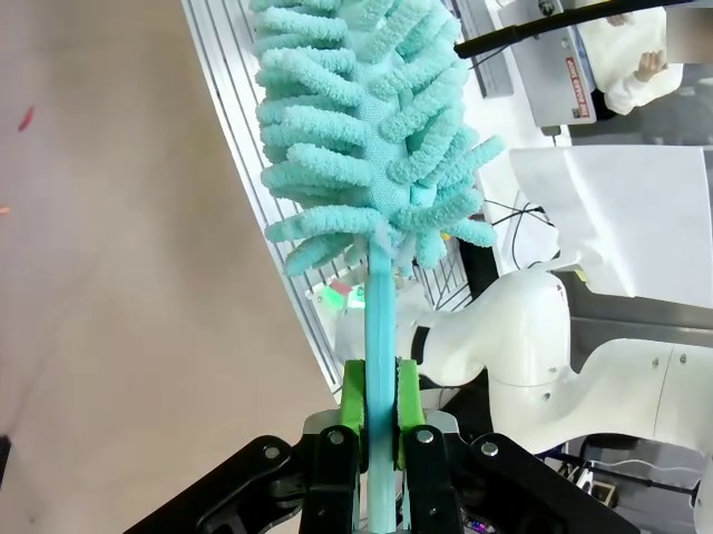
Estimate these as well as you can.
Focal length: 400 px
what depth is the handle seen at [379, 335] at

13.1 cm

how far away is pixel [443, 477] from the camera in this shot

8.8 cm

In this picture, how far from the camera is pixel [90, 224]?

35.2 cm

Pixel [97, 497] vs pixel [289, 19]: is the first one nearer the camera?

no

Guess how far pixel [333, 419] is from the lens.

12.0 cm

